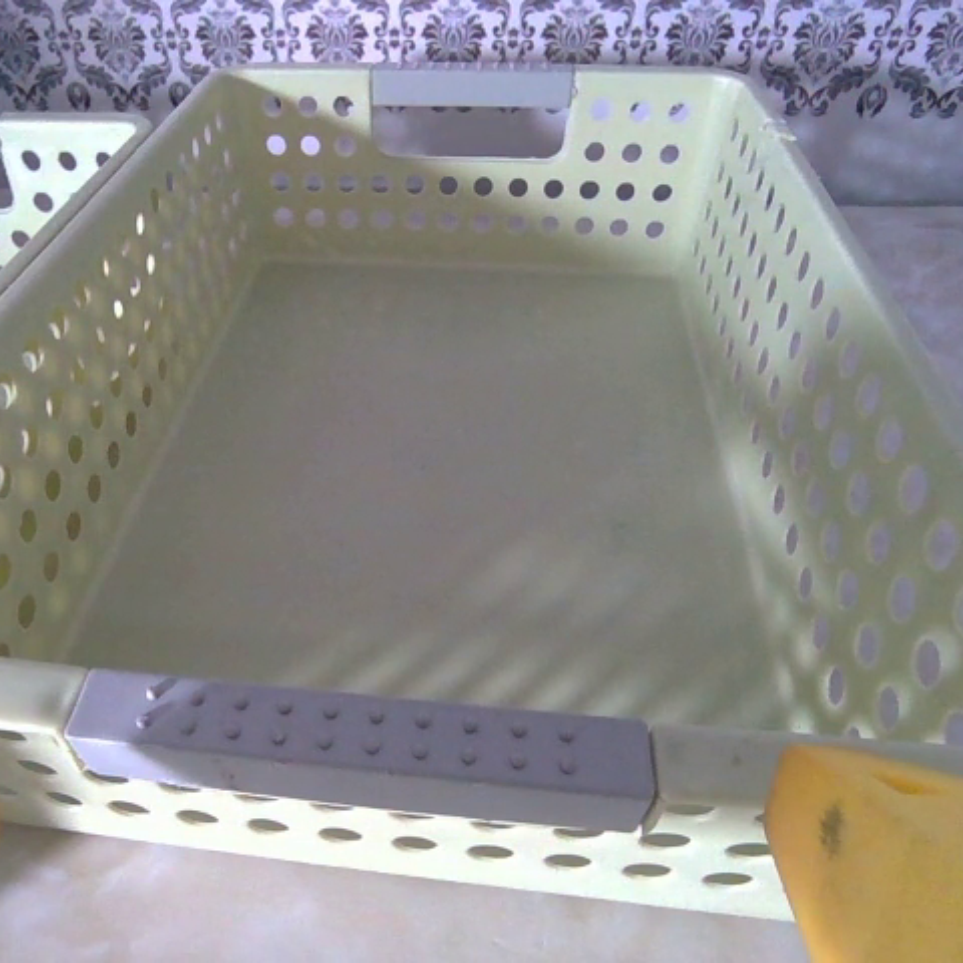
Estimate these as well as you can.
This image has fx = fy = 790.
the grey handle horizontal offset from tool tip (millimetres)	3 left
